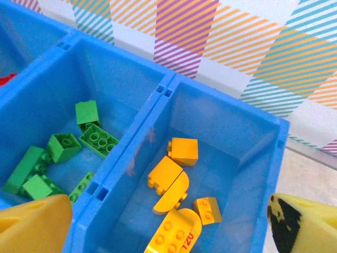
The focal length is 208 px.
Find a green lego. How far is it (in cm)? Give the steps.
Location: (63, 148)
Edges: (57, 134), (69, 159)
Apparent size = √((69 − 57)² + (159 − 134)²) = 28 px
True size ≈ 4.1 cm
Depth = focal length × true size / apparent size = 208 × 4.1 / 28 = 30.5 cm
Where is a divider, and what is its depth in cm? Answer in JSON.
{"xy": [163, 90], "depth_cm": 25.2}
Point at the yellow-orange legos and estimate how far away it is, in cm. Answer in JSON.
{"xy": [176, 179], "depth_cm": 28.5}
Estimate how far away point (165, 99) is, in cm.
24.6
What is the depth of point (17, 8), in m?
0.302
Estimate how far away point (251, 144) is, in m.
0.286
